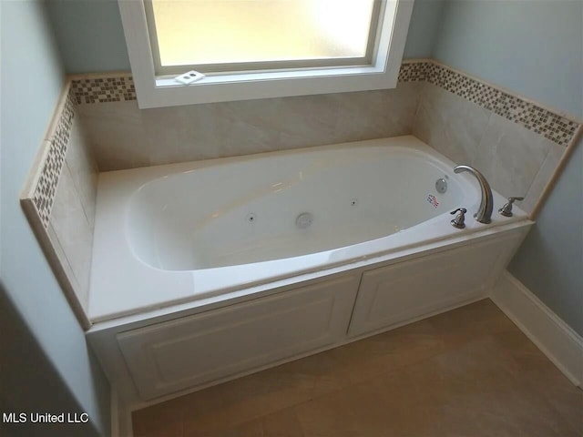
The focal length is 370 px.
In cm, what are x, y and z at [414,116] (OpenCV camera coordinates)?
(70, -58, 211)

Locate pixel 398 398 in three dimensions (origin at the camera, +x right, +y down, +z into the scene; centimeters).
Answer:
(41, 70, 142)

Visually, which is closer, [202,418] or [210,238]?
[202,418]

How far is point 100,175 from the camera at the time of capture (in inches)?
64.5

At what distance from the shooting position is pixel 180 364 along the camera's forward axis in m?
1.27

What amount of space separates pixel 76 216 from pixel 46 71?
452mm

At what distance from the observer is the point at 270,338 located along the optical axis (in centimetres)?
136

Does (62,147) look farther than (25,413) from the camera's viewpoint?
Yes

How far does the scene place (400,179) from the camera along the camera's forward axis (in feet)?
6.82

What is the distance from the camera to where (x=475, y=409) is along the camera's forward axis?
1.40m

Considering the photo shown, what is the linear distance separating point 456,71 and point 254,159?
3.53ft

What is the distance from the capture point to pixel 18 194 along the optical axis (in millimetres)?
742

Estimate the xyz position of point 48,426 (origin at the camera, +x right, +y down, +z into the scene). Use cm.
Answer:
(-55, 47, 83)

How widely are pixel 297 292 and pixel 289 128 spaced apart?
93cm

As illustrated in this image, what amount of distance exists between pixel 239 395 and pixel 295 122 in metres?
1.26

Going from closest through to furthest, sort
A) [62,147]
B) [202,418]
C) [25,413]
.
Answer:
[25,413] → [62,147] → [202,418]

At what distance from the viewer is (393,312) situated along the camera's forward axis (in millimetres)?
1588

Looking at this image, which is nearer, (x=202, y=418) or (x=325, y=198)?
(x=202, y=418)

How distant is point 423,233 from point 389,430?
74 centimetres

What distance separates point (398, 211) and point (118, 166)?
1482mm

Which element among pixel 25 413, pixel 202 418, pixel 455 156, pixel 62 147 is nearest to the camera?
pixel 25 413

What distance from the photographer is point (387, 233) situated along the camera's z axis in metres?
2.05

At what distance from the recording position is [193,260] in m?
1.67
